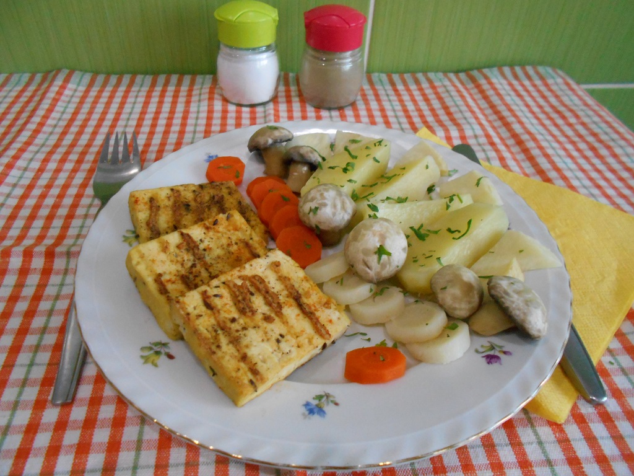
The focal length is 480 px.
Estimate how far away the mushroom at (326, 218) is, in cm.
26.0
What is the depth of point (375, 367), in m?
0.20
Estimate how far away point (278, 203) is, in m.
0.27
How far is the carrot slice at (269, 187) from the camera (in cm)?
28.5
